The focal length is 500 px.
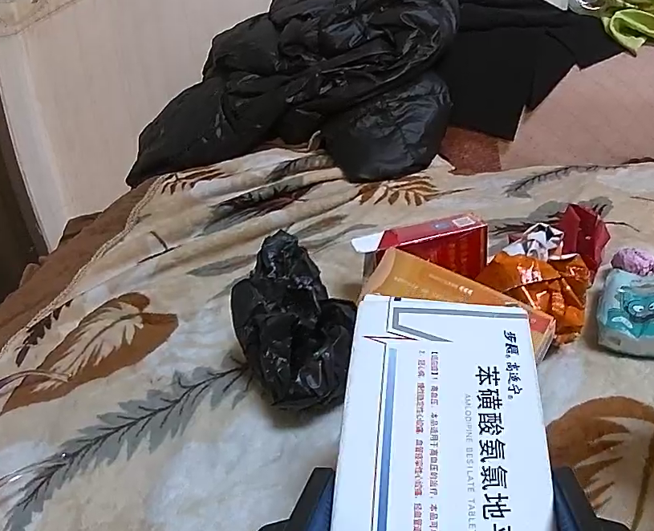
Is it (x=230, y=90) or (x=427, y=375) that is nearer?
(x=427, y=375)

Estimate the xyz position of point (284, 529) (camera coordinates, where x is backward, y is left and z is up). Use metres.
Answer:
(-0.090, 0.011, -0.052)

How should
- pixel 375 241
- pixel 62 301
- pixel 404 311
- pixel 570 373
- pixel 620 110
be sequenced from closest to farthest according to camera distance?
pixel 404 311 < pixel 570 373 < pixel 375 241 < pixel 62 301 < pixel 620 110

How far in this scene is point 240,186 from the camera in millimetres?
644

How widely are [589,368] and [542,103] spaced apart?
51.1 centimetres

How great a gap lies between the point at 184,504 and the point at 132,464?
0.178 ft

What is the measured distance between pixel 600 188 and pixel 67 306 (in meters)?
0.572

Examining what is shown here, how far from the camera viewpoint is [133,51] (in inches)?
36.81

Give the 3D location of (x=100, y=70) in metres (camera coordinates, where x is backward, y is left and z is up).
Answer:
(-0.954, 0.517, 0.439)

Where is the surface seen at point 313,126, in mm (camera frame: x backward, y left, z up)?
(-658, 25, 189)

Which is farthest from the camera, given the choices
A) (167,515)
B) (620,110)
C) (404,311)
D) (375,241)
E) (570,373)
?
(620,110)

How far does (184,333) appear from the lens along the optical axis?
0.368 metres

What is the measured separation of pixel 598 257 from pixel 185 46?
91.1 centimetres

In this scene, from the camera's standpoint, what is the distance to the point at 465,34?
0.666m

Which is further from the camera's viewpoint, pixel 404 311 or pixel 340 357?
pixel 340 357

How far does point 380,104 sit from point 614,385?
490 millimetres

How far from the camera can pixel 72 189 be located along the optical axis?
1.077m

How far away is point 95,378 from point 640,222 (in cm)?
48.5

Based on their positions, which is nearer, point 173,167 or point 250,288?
point 250,288

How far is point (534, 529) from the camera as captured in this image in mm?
88

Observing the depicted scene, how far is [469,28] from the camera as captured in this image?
2.204 ft

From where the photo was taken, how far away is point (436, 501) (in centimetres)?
9.7

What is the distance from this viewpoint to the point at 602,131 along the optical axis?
2.044 feet
